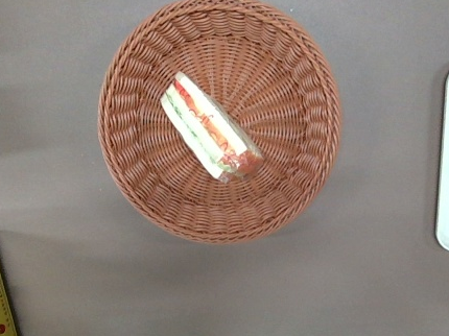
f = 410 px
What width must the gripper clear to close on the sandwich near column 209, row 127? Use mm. Looks like 54mm.
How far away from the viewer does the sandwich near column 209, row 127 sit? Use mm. 445mm or so.
